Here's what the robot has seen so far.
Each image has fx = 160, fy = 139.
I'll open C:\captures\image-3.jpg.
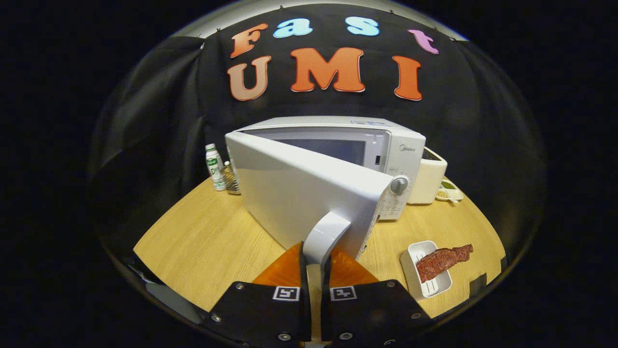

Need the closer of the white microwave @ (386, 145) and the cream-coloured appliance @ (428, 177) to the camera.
white microwave
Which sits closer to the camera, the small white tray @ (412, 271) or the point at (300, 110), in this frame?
small white tray @ (412, 271)
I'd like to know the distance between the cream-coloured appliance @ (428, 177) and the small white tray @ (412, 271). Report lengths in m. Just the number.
0.300
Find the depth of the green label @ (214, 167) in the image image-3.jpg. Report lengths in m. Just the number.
0.510
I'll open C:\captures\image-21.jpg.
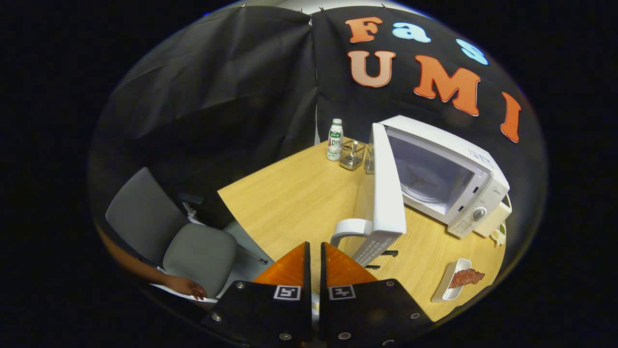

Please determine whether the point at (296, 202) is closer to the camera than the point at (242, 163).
yep
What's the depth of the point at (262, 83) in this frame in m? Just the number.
0.692
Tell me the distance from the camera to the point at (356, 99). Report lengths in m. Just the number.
0.844
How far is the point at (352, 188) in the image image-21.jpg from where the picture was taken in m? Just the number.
0.538
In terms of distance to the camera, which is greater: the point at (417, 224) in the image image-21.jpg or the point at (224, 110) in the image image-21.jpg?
point at (224, 110) in the image image-21.jpg
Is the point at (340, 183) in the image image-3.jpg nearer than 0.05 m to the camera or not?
nope
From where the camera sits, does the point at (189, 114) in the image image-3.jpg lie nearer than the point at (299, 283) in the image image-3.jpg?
nope
